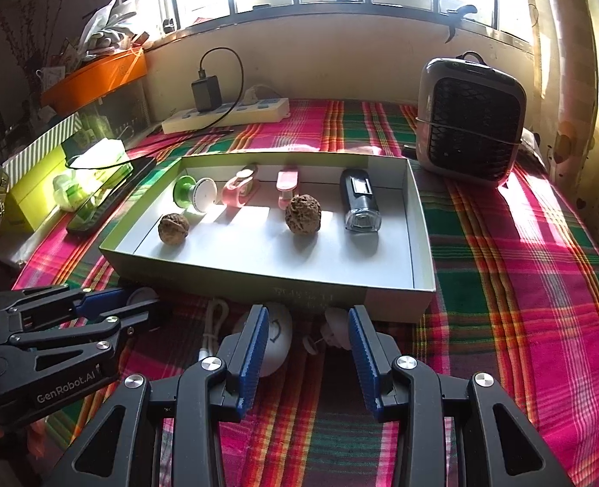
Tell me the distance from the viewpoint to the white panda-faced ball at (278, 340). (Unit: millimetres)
Looks like 129 mm.

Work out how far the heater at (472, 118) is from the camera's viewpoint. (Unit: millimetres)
195 mm, roughly.

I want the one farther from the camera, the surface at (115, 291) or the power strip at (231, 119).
The power strip at (231, 119), I'd say.

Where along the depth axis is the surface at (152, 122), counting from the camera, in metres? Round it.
Roughly 0.55 m from the viewpoint.

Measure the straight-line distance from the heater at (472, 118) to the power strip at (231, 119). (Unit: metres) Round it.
The distance is about 0.37 m.

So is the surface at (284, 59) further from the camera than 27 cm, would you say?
Yes.

